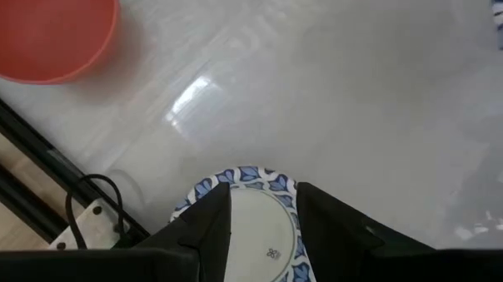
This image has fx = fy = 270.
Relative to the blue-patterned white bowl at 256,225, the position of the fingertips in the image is higher.
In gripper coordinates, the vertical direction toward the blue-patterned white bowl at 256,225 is down.
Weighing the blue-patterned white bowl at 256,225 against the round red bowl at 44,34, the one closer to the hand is the blue-patterned white bowl.
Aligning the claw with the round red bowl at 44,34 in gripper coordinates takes 223 mm to the left and 74 mm up.
